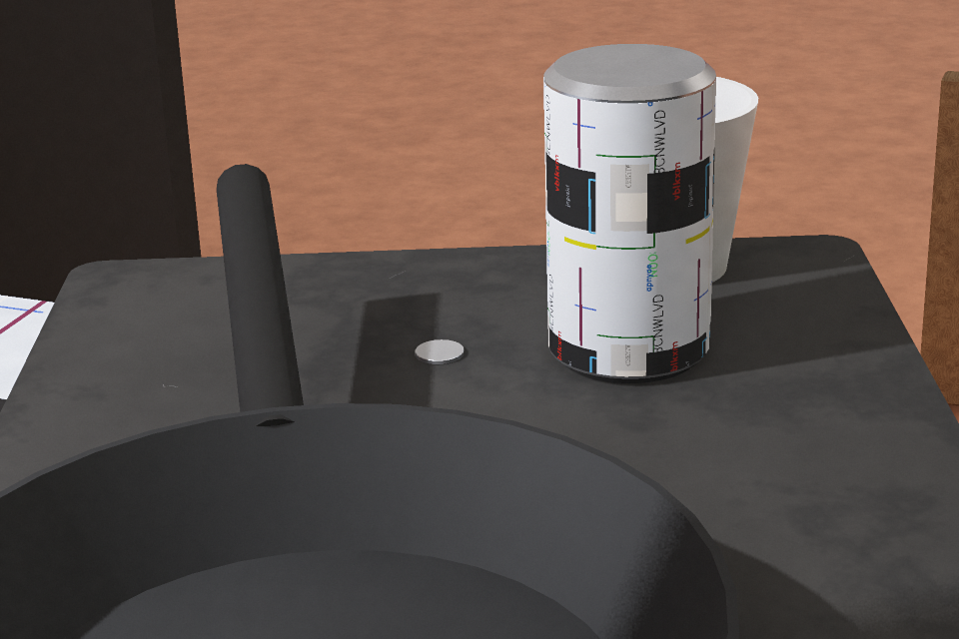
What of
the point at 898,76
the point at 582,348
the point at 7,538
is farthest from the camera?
the point at 898,76

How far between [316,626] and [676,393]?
20.5cm

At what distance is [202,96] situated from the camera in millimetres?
3827

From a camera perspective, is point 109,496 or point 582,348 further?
point 582,348

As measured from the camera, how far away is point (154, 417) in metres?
0.70

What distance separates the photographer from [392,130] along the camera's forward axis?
357.9 centimetres

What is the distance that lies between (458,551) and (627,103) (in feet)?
0.60

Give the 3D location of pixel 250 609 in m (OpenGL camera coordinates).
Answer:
(-0.072, -0.092, -0.570)

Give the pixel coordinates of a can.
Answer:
(629, 210)

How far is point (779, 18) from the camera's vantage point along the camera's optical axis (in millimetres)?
4244

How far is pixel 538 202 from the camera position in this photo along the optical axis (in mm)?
3186

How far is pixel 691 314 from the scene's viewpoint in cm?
70.9

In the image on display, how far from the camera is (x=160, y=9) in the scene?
2119 millimetres

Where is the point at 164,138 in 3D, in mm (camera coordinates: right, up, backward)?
(-378, 218, -2168)

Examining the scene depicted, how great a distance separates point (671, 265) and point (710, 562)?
20.2 cm

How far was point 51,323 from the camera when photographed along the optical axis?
78.7 centimetres

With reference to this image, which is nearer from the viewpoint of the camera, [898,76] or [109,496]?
[109,496]

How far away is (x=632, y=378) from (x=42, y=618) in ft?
0.85
